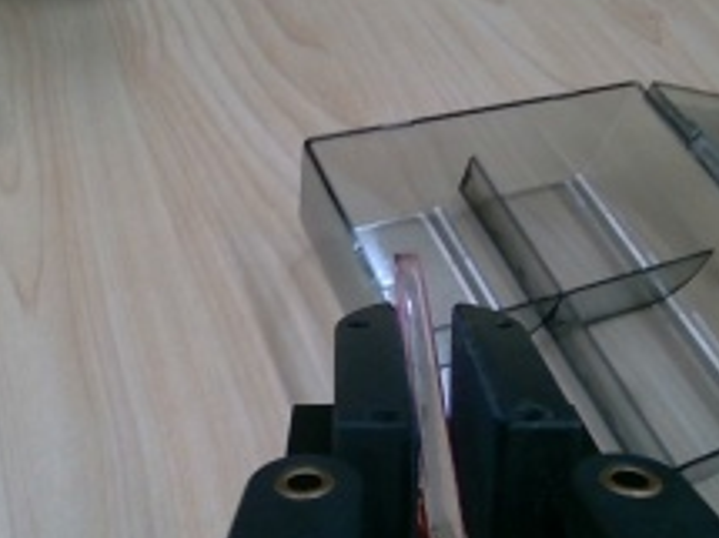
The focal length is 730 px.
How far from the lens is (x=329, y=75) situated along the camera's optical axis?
1.010 feet

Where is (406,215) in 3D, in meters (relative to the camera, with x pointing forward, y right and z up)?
(0.260, 0.017, 0.019)

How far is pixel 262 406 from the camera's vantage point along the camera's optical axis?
212mm

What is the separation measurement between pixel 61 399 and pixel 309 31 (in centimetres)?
19.5

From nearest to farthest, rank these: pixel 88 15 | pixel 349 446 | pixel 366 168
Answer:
pixel 349 446, pixel 366 168, pixel 88 15

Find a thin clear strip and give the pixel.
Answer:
(423, 352)

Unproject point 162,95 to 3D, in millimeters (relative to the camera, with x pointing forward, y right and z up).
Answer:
(288, -77, 67)

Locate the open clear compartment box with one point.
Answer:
[590, 272]

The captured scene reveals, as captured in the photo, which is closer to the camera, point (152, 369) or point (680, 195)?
point (152, 369)

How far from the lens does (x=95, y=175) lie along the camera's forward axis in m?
0.259

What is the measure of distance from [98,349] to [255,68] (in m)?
0.143

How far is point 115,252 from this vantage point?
0.240 metres

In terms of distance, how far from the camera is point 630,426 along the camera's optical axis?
220 mm

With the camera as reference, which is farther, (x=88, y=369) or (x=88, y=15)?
(x=88, y=15)

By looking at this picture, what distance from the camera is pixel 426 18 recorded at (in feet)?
1.125

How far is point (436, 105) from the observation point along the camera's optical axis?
1.001 ft

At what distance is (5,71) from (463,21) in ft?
0.652

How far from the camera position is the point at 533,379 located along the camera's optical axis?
82 millimetres

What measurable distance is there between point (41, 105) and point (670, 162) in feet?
0.747
